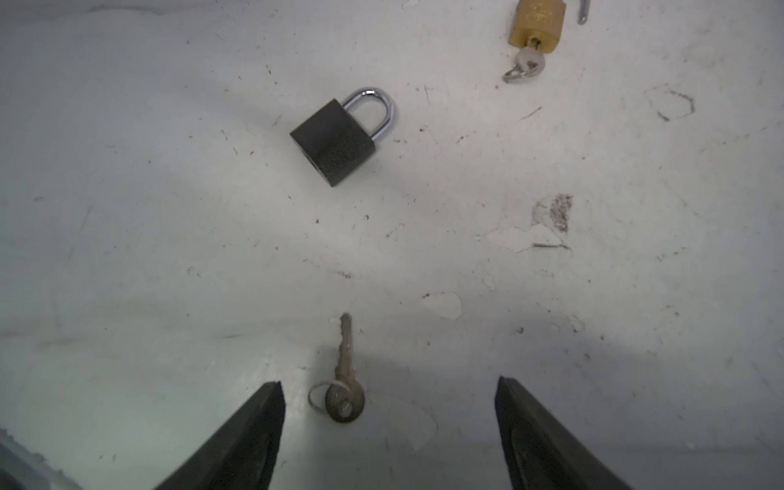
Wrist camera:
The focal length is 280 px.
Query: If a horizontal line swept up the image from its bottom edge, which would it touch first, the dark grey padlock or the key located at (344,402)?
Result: the key
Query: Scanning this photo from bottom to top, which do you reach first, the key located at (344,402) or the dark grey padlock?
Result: the key
